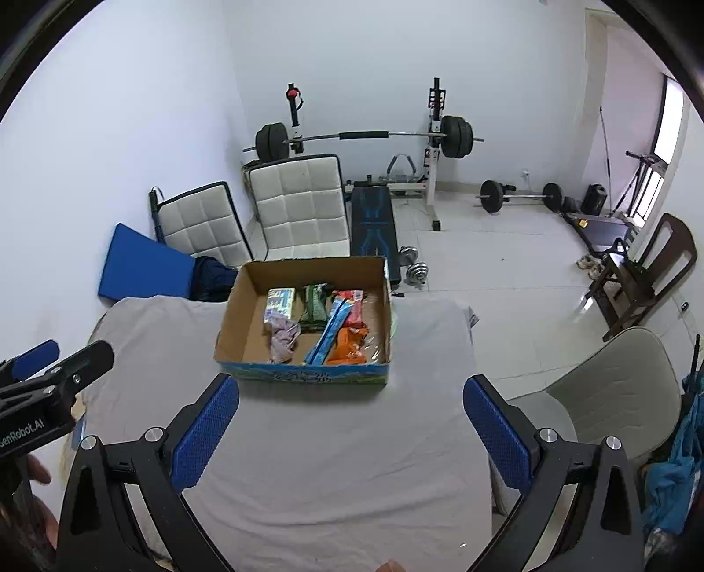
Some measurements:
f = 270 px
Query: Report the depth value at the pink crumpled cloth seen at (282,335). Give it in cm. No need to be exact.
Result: 53cm
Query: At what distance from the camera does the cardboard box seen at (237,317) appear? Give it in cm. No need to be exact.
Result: 57cm
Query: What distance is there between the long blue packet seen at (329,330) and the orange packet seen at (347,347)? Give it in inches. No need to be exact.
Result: 2in
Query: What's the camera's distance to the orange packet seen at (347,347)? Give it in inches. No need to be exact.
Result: 20in
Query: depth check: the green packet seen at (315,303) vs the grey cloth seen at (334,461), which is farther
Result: the green packet
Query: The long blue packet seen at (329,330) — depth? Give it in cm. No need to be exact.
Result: 54cm
